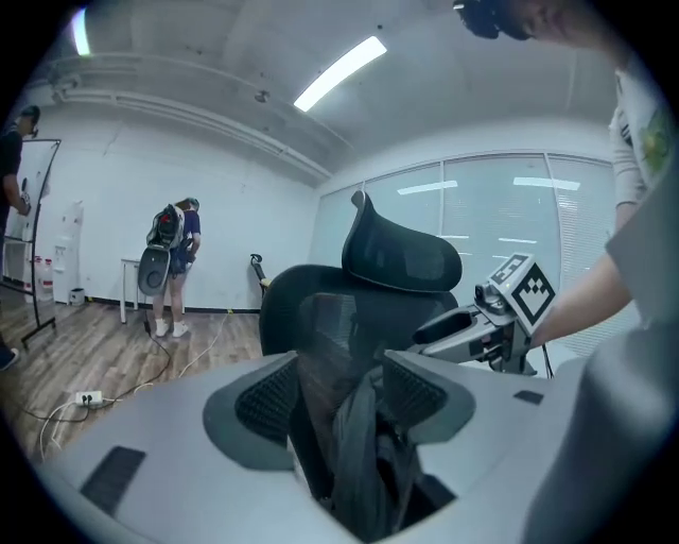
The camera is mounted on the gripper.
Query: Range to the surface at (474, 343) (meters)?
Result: 0.14m.
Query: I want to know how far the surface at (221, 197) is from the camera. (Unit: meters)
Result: 2.01m.
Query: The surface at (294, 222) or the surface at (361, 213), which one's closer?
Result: The surface at (361, 213).
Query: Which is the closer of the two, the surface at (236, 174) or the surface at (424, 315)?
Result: The surface at (424, 315).
